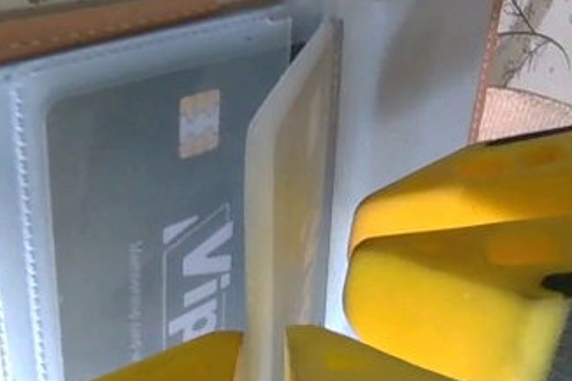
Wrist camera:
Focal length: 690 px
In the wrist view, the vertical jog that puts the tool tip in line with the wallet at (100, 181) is eighteen millimetres up.
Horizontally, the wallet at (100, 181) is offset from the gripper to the left.
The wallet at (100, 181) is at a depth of one hundred three millimetres.
